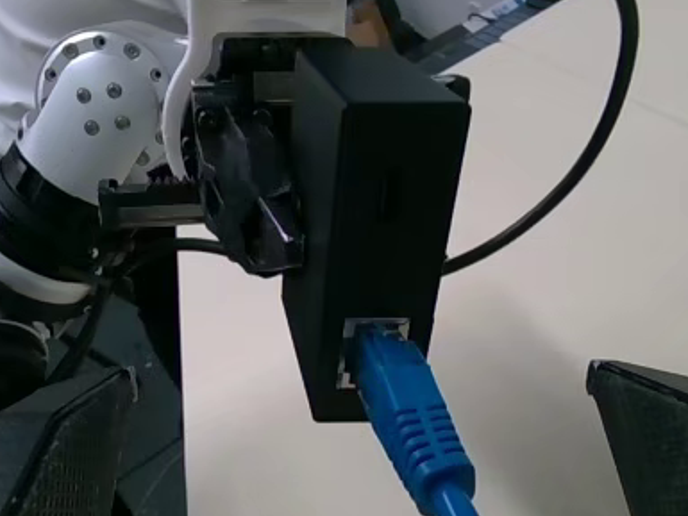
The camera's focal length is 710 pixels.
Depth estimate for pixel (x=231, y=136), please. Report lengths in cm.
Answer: approximately 15.7 cm
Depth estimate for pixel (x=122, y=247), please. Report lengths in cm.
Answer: approximately 28.2 cm
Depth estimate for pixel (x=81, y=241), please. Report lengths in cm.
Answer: approximately 27.3 cm
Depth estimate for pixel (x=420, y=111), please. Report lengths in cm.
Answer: approximately 11.3 cm
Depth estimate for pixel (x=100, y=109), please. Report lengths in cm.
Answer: approximately 25.1 cm
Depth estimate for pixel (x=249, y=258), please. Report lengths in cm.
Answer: approximately 14.6 cm
